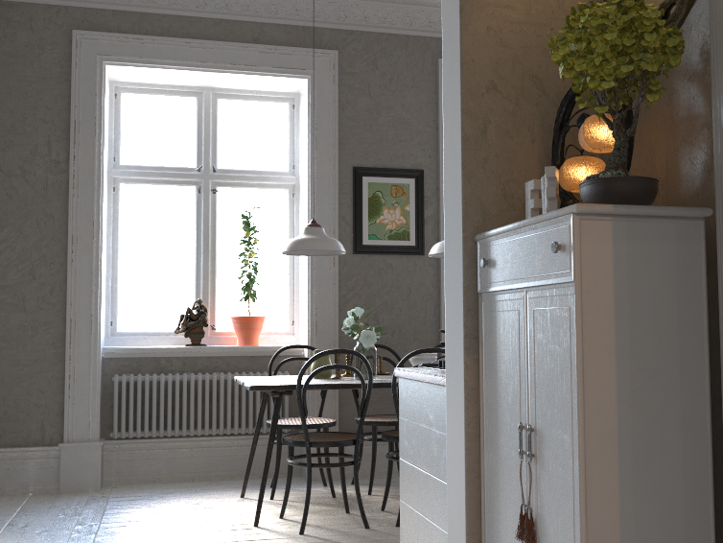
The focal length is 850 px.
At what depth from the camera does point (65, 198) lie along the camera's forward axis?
5.54 m

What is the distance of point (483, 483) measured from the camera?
97.7 inches

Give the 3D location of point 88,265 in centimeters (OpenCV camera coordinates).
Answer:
(-175, -4, 552)

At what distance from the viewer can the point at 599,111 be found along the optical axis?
2093mm

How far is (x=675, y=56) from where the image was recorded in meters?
2.06

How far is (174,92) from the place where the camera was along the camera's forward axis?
6135 mm

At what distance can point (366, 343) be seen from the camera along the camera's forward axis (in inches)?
185

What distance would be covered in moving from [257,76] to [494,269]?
3897 mm

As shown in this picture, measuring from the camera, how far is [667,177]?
7.53 ft

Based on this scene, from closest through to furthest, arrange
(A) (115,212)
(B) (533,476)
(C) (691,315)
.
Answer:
(C) (691,315), (B) (533,476), (A) (115,212)

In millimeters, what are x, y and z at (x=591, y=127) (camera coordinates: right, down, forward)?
(620, -390, 2276)

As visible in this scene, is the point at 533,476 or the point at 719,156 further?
the point at 533,476

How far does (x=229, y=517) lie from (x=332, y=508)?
0.58 metres

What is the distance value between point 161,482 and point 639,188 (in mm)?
4518

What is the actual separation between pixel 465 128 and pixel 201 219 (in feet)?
12.5

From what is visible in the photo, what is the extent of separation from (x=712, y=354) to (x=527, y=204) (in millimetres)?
660

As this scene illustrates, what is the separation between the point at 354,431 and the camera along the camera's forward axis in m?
5.86

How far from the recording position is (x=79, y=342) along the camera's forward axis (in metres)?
5.48

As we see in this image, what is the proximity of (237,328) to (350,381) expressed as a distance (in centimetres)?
147

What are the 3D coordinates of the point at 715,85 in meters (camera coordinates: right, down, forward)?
(0.85, -0.44, 2.00)

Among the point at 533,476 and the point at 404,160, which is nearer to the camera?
the point at 533,476

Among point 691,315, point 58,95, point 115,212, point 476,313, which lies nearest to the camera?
point 691,315

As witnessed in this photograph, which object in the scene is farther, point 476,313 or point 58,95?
point 58,95
